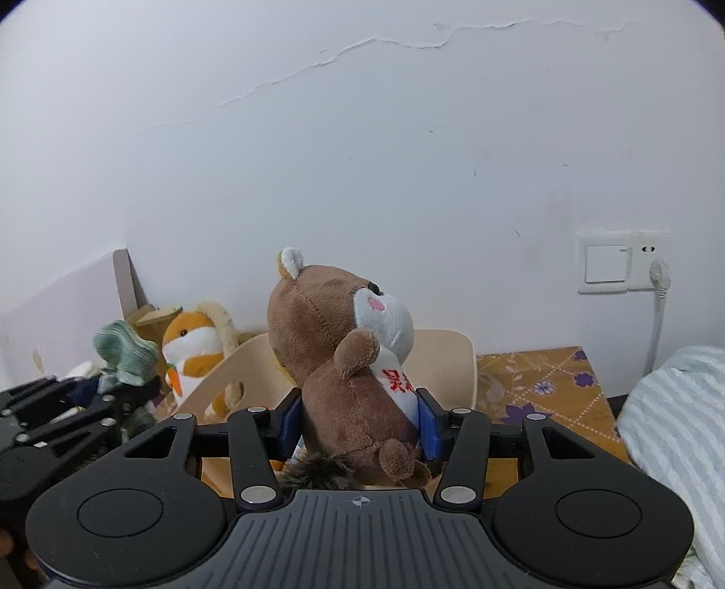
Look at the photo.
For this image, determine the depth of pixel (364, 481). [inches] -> The depth is 4.2 in.
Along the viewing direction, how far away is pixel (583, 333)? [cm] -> 44.0 cm from the camera.
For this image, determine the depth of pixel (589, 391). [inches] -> 14.3 in from the camera.
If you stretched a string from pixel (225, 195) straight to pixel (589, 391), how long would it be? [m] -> roughly 0.594 m
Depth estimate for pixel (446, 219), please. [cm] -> That's 41.9 cm.
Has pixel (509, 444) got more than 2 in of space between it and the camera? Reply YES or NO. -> YES
